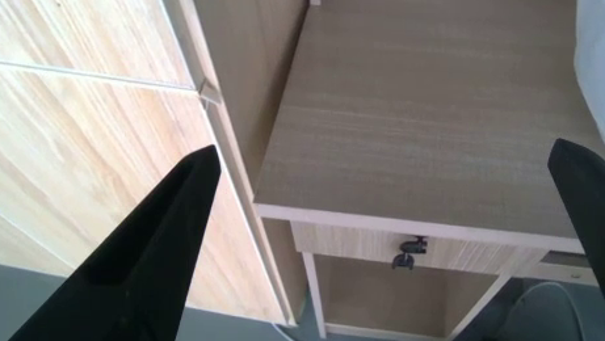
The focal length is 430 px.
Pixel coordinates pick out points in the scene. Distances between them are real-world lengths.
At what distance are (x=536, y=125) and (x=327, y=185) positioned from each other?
0.250 meters

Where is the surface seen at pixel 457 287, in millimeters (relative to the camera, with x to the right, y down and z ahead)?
(303, 230, 823)

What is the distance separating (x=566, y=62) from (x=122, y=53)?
50.9 centimetres

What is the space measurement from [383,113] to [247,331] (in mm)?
761

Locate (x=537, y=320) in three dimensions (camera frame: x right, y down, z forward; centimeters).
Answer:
(57.4, 36.8, 100.7)

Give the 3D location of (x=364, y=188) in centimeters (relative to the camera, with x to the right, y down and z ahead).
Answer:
(6.3, 1.9, 43.7)

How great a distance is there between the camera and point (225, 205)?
542 millimetres

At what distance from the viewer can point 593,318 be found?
999mm

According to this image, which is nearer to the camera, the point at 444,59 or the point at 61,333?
the point at 61,333

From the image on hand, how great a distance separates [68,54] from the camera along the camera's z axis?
37.7cm

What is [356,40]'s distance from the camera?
0.567 meters

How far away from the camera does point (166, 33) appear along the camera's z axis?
12.93 inches

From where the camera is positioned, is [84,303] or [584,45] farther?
[584,45]

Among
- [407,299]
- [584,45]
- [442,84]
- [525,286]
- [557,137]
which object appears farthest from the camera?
[525,286]

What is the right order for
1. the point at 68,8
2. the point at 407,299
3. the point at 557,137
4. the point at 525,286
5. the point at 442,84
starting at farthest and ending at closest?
the point at 525,286 → the point at 407,299 → the point at 442,84 → the point at 557,137 → the point at 68,8

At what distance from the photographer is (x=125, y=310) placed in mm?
84

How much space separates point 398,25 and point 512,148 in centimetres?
23.6

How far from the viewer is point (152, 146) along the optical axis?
46.5 centimetres

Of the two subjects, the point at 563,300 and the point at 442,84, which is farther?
the point at 563,300

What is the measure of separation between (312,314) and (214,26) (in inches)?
33.63

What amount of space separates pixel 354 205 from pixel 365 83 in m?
0.171

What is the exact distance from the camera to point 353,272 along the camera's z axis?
0.989 m

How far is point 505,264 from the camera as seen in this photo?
1.628 ft
